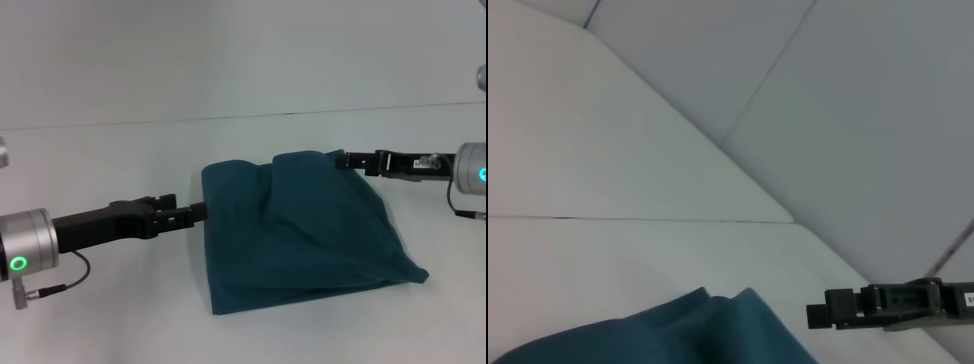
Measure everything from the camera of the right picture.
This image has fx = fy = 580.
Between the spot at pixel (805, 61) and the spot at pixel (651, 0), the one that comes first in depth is the spot at pixel (805, 61).
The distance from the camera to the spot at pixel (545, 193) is 49.7 cm.
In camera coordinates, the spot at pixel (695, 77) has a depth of 100.0 cm.
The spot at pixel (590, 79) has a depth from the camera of 86.4 cm.
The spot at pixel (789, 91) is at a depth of 91.1 cm.
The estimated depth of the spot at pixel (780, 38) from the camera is 92.1 cm.
